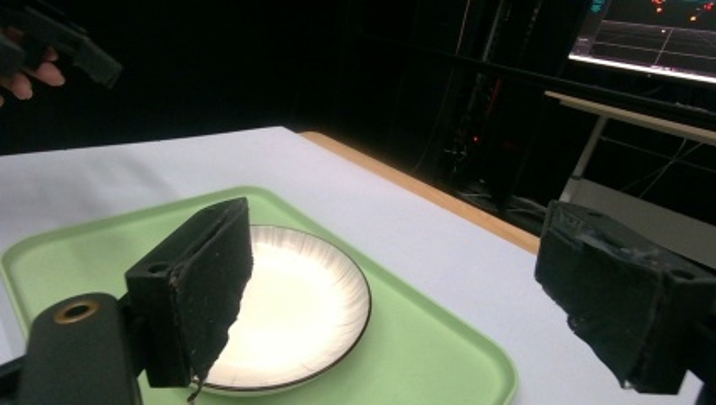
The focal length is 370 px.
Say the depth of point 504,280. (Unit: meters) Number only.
0.415
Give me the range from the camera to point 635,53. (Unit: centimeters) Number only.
134.2
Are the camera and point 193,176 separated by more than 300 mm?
Yes.
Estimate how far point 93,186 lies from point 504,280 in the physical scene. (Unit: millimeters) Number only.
504
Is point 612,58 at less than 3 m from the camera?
Yes.
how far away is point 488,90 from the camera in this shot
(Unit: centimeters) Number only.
206.1
